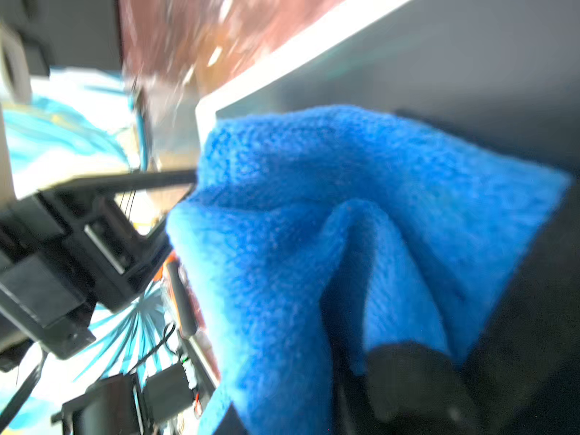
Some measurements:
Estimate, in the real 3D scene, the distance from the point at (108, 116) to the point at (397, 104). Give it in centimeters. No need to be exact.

67 centimeters

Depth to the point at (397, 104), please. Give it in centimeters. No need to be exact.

6 centimeters

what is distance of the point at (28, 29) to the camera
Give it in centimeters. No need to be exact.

34 centimeters

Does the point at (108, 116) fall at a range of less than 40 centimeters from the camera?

no

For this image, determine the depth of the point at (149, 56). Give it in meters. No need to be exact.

0.26 meters

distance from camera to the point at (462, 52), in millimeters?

49 millimeters

